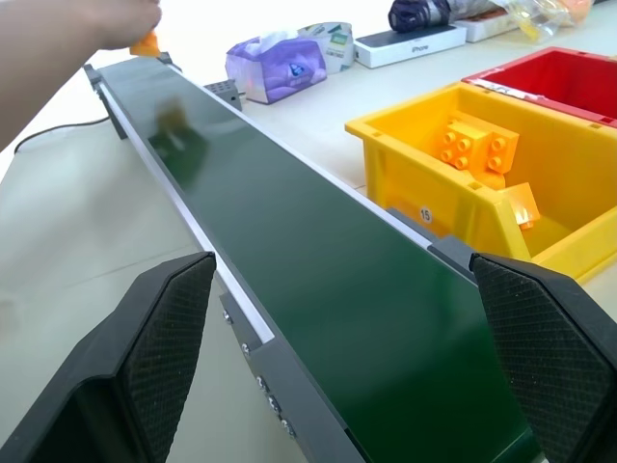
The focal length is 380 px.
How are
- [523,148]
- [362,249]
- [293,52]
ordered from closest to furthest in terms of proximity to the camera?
[362,249]
[523,148]
[293,52]

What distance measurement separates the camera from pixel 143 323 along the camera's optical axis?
64 millimetres

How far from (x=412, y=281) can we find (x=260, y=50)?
46.5 cm

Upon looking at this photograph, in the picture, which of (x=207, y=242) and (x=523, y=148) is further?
(x=523, y=148)

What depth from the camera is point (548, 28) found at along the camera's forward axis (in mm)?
564

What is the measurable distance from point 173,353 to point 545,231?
0.903 ft

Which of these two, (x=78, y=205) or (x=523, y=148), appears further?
(x=78, y=205)

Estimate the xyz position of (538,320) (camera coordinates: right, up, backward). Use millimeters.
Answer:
(44, -17, -73)

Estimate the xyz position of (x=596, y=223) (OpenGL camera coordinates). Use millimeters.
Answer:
(159, 6, -208)

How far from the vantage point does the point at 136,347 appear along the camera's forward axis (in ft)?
0.199

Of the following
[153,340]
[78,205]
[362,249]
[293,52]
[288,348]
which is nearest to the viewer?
[153,340]

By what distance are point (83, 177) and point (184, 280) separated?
0.434 metres

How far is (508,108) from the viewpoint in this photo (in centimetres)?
27.6

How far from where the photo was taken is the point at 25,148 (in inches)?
20.89

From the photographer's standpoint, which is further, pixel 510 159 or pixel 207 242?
pixel 510 159

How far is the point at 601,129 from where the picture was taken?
0.229m

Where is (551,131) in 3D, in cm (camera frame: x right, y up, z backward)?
(16.4, 6.9, -25.4)

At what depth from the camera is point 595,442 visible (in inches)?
2.38

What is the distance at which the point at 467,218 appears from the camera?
8.13 inches

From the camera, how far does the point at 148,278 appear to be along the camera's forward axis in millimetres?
78

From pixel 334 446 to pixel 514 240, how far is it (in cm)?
13.2

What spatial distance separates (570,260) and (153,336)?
222 mm

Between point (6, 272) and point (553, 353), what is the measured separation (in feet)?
1.296
